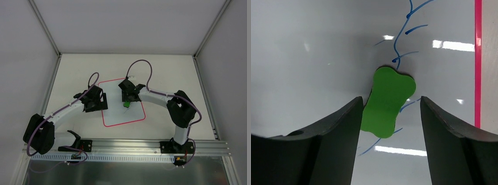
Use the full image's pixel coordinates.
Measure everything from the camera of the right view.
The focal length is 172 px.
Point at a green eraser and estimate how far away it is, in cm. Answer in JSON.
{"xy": [389, 106], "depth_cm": 16.7}
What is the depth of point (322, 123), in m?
0.090
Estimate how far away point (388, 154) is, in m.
0.206
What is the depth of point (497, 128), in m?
0.187
